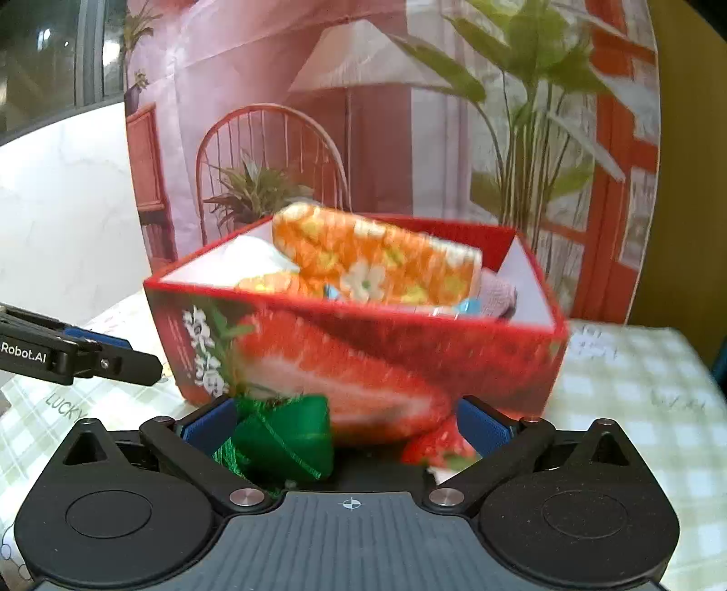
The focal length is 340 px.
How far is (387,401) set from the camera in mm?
215

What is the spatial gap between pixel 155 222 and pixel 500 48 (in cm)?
95.9

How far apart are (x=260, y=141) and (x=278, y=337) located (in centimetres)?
54.1

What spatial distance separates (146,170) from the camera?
2.564 feet

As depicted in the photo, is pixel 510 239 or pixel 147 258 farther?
pixel 147 258

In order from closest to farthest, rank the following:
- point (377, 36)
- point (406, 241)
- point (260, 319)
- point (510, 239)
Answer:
point (260, 319) → point (406, 241) → point (510, 239) → point (377, 36)

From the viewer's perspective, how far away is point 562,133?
0.364 m

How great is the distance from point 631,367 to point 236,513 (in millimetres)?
449

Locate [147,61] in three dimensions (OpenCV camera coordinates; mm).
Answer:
(-558, -706, 594)

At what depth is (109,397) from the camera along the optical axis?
11.89 inches

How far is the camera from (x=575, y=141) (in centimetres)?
36.0

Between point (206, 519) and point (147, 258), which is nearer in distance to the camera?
point (206, 519)

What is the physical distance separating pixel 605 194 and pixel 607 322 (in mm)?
207

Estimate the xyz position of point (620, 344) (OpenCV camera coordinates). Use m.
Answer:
(0.368, 0.035, 0.356)

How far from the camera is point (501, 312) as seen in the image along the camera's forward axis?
0.843ft

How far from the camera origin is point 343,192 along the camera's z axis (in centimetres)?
57.3

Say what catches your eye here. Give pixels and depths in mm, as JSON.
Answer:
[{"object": "box", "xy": [364, 355], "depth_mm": 202}, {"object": "green toy", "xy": [282, 437], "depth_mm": 204}]

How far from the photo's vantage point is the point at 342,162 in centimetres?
54.7
